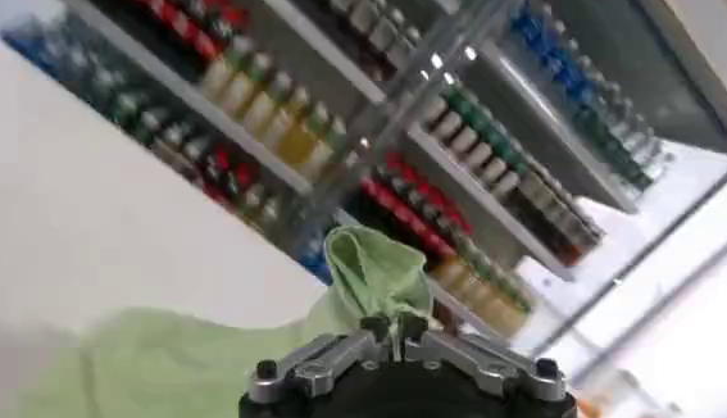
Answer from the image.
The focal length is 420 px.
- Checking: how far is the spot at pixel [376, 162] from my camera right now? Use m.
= 1.25
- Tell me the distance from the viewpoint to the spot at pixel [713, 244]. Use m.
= 2.30
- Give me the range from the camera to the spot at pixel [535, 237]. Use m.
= 1.53
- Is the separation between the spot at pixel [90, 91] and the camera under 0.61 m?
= No.
